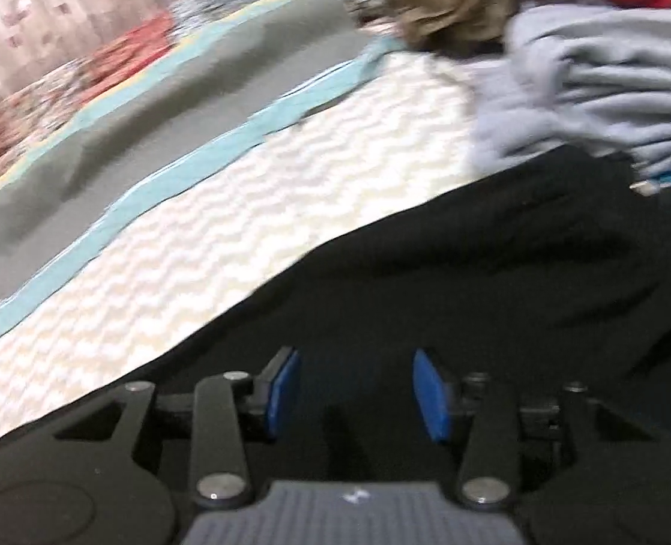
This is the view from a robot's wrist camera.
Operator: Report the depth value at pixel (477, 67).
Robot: About 38.3 cm
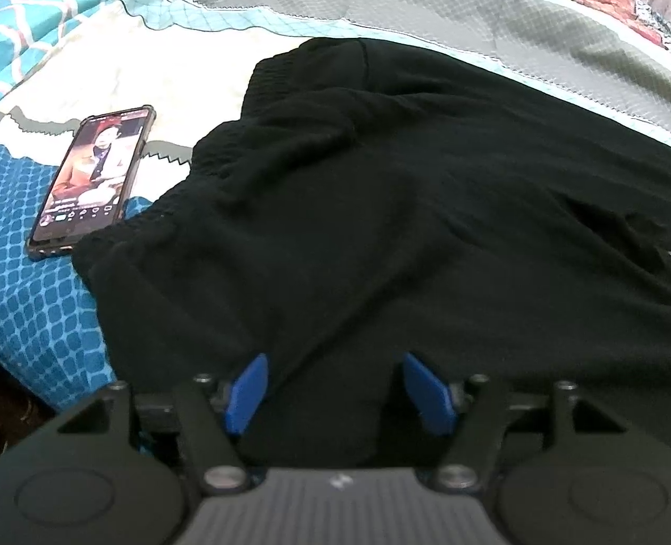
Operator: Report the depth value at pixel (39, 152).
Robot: About 27.3 cm
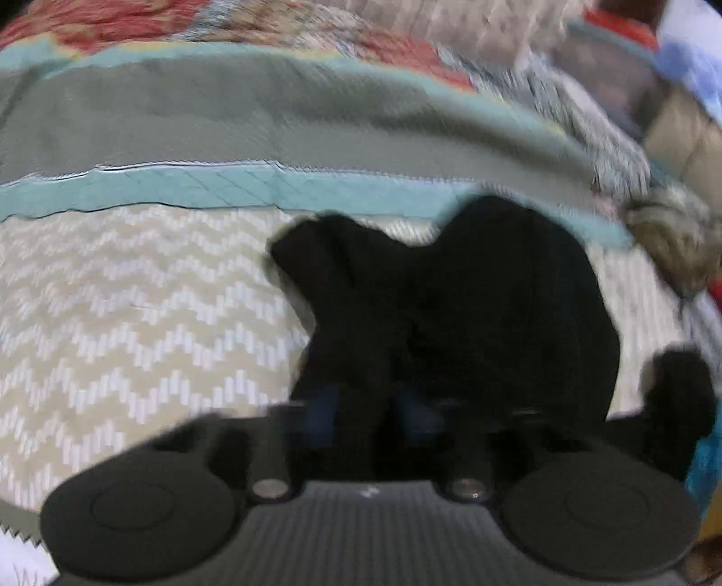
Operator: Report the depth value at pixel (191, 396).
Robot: About 16.6 cm
